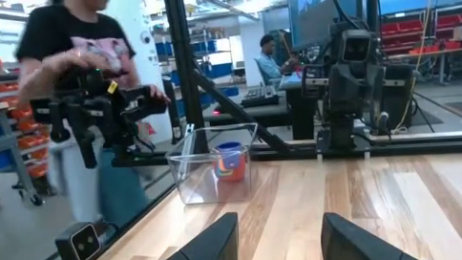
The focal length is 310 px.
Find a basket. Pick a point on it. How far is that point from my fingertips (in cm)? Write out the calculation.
Where the fingertips would meet: pixel (282, 226), depth ≈ 10.9 cm
Basket: pixel (208, 158), depth ≈ 54.6 cm
Ahead = object depth - fingertip depth = 54.6 - 10.9 = 43.7 cm
Right of the fingertips ≈ -8.7 cm
Down from the fingertips ≈ -4.6 cm
Distance = sqrt(ahead^2 + right^2 + down^2) = sqrt(43.7^2 + (-8.7)^2 + (-4.6)^2) = 44.8 cm
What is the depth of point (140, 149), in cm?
91.9
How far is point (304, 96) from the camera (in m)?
0.56
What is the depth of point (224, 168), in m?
0.56
